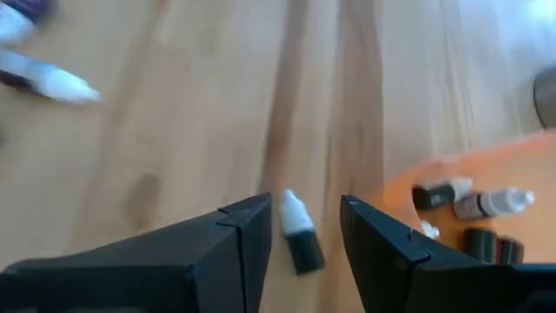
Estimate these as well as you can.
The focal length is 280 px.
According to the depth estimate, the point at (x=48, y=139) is 0.157 metres from the camera.
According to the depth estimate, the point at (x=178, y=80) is 0.187 metres from the camera.
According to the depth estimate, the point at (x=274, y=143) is 0.189 metres from the camera.
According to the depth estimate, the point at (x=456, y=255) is 0.062 metres from the camera.
